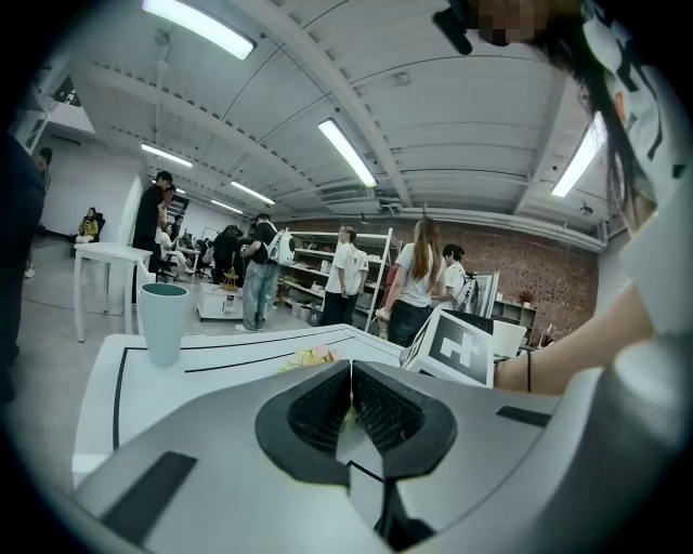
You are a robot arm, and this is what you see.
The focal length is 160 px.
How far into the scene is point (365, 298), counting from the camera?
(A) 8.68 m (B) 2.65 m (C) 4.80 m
(B) 2.65 m
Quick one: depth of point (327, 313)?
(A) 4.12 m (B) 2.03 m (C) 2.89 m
(B) 2.03 m
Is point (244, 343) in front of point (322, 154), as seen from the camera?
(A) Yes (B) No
(A) Yes
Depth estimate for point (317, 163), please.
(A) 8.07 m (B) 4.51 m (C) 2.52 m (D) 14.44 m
(C) 2.52 m
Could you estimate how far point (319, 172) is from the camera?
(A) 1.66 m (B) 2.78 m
(B) 2.78 m
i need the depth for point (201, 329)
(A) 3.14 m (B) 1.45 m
(B) 1.45 m
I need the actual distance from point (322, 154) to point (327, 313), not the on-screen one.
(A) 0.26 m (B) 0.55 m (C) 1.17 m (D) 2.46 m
(D) 2.46 m
